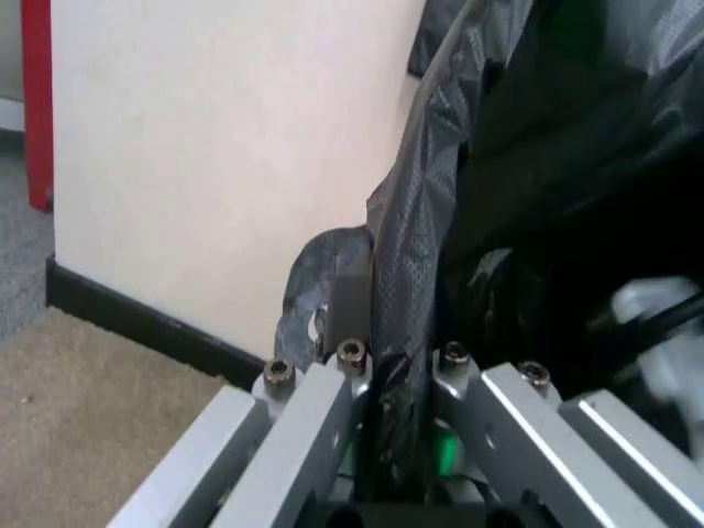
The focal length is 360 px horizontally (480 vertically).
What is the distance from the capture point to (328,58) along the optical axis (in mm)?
389

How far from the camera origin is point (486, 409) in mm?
79

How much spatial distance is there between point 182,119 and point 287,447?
44.0cm

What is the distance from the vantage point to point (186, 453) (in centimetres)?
6.7

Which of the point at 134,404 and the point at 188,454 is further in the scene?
the point at 134,404

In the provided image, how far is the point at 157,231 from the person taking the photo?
484mm

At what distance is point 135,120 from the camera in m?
0.435

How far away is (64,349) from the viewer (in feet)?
1.615

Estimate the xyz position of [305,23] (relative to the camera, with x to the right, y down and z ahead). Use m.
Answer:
(-0.047, -0.195, 0.380)

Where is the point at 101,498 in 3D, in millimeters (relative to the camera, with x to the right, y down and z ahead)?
(-270, 190, 388)

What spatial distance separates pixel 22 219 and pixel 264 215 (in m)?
0.510

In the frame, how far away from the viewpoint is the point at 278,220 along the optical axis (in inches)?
18.10

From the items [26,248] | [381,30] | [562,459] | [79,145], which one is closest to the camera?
[562,459]

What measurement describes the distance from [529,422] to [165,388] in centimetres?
53.6

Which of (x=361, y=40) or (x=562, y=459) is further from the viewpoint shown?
(x=361, y=40)

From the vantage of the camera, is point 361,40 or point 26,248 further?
point 26,248

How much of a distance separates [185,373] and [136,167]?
23.0 centimetres

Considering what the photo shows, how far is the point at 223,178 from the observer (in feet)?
1.472

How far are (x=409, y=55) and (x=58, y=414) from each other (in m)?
0.518

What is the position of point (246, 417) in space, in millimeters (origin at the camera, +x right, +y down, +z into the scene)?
(-22, 24, 76)

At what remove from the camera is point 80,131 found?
448mm

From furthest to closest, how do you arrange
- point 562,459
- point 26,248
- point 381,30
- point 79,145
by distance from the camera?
point 26,248, point 79,145, point 381,30, point 562,459
